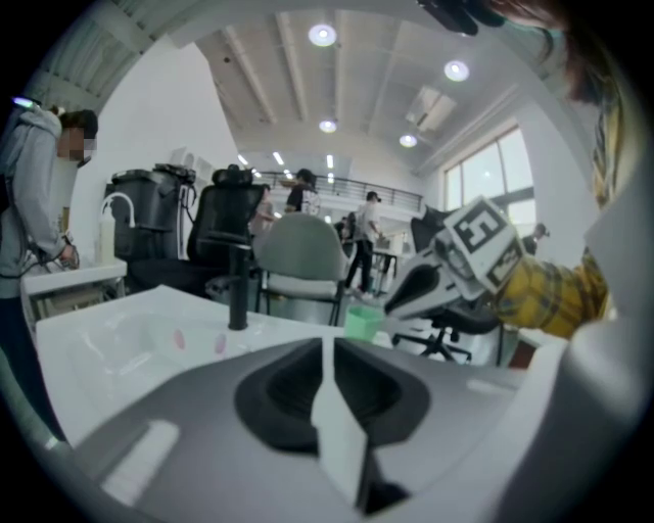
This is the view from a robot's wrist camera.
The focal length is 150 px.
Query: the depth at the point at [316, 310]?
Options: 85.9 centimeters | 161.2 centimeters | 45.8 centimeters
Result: 161.2 centimeters
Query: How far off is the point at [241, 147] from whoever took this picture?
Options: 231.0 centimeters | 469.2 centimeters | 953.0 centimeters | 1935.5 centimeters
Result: 469.2 centimeters
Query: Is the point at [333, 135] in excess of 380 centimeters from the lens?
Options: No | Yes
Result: Yes
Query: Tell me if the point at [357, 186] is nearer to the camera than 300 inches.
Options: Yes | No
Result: Yes
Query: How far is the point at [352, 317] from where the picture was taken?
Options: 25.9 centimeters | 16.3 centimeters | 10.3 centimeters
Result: 25.9 centimeters
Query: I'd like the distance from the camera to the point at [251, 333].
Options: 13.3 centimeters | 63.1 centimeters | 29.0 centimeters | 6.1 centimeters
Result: 29.0 centimeters
